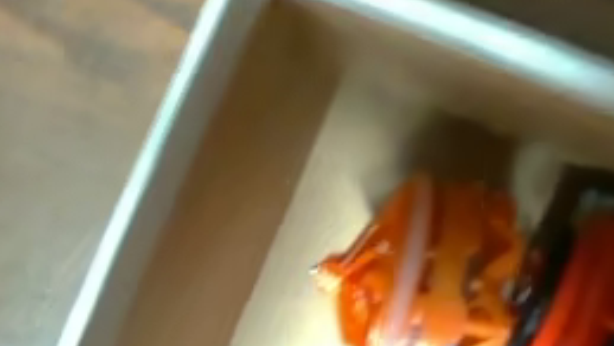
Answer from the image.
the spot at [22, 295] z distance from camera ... 20.7 centimetres
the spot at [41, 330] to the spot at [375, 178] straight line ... 9.7 centimetres
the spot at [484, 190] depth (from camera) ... 16.9 centimetres
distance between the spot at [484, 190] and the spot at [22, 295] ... 12.4 centimetres
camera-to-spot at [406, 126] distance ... 19.0 centimetres
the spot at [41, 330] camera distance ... 20.6 centimetres
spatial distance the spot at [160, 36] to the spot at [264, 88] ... 8.9 centimetres
